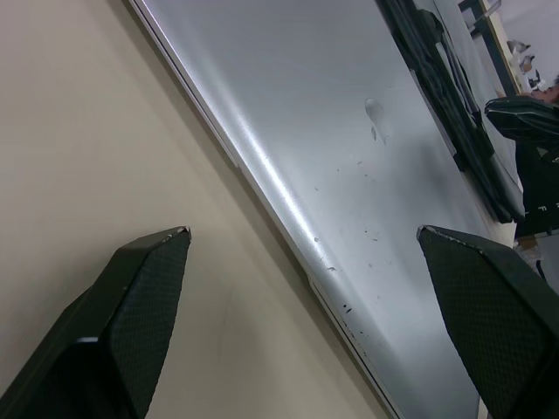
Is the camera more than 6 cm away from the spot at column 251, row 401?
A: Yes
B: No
A
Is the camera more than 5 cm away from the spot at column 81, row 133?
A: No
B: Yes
B
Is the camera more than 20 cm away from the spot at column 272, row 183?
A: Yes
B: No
B
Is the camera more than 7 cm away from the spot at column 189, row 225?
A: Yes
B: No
A
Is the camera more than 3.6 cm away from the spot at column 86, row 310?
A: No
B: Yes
B
